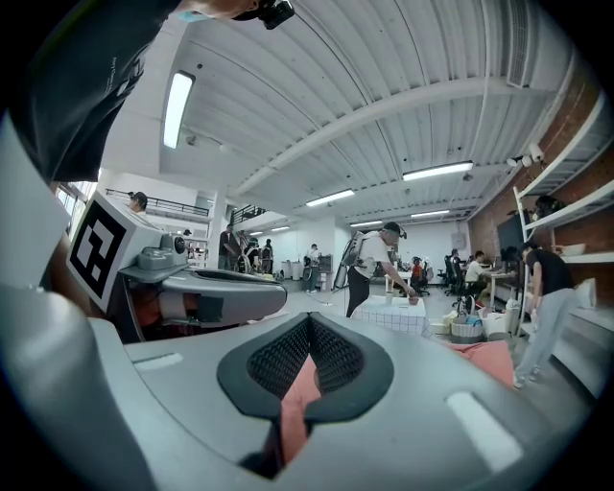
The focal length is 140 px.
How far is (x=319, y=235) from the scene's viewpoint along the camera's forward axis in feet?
16.48

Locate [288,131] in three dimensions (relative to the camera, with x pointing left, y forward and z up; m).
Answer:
(0.296, 1.778, 1.581)

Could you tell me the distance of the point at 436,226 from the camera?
14.054 ft

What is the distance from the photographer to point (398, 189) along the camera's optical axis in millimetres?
3002

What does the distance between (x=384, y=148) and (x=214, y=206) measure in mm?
3622

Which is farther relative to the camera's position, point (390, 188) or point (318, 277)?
point (318, 277)

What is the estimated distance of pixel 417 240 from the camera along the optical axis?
15.460 ft

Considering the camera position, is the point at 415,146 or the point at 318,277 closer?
the point at 415,146

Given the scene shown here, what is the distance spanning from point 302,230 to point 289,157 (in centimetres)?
340.6

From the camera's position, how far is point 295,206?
4.70 m

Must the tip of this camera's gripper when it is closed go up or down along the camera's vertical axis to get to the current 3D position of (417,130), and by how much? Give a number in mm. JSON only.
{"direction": "up", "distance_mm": 1632}

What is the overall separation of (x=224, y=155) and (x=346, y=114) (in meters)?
2.12

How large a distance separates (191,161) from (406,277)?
5.08 metres

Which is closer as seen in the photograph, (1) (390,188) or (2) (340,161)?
(2) (340,161)

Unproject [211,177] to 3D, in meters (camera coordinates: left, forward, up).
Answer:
(2.234, 2.800, 1.467)

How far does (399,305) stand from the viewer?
124.1cm

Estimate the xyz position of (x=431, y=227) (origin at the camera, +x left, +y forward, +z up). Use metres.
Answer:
(-4.538, 4.418, 0.517)

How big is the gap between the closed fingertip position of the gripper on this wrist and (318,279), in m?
4.95

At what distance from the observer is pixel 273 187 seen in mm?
3442

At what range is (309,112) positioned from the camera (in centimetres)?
145.8

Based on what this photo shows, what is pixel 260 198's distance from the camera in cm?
395.8

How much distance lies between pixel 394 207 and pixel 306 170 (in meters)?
3.39

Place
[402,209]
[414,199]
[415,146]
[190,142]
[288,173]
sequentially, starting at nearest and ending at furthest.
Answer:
[190,142], [415,146], [288,173], [414,199], [402,209]

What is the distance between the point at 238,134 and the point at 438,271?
688.3 centimetres

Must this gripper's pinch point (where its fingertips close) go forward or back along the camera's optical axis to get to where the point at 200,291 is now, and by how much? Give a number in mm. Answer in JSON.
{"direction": "back", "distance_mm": 24}

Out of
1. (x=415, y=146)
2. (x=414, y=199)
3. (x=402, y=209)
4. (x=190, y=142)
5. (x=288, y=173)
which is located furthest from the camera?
(x=402, y=209)

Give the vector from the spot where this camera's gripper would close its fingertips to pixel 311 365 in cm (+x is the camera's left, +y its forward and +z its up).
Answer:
(-1.5, 28.0, -35.3)
